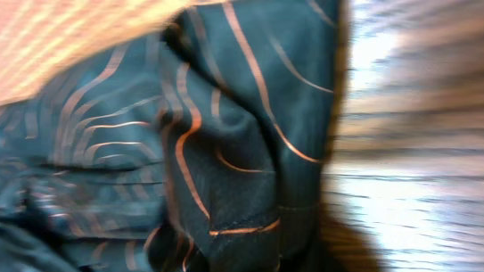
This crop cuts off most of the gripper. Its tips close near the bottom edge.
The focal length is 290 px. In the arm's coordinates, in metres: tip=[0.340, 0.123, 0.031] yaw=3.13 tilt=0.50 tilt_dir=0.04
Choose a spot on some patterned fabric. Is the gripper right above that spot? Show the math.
Patterned fabric: pixel (128, 201)
Where the gripper would land: (260, 205)
Gap right in the picture ≈ -0.077 m
Gap up in the picture ≈ -0.021 m
Picture right, in the arm's axes = (cos(yaw), sin(yaw)) = (cos(3.13), sin(3.13)) = (-1.000, 0.012)
Picture up, in the arm's axes = (-sin(yaw), cos(yaw)) = (-0.012, -1.000)
Move = gap right × picture right + gap up × picture up = -0.077 × (-1.000, 0.012) + (-0.021) × (-0.012, -1.000) = (0.077, 0.020) m
New position = tip + move = (0.340, 0.123) + (0.077, 0.020) = (0.417, 0.143) m
Length of the move = √(0.077² + 0.020²) = 0.080 m
Lined up (within 0.02 m)? 0.080 ≥ 0.02, so no
